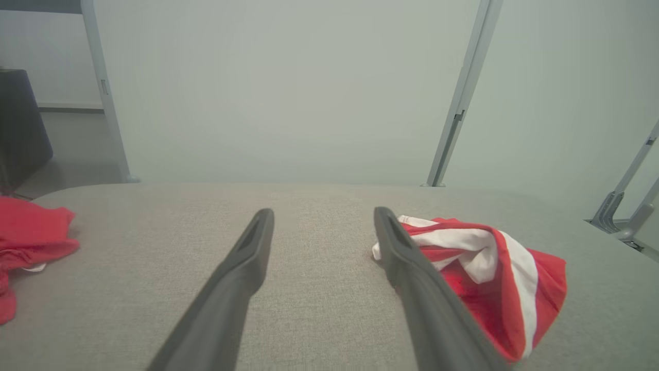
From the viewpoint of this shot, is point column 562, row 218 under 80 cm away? Yes
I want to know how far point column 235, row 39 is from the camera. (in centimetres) About 59.8 cm
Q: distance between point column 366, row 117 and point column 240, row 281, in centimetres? About 73.6 cm
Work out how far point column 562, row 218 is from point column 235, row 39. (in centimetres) About 81.8 cm
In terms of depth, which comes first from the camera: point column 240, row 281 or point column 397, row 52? Point column 240, row 281
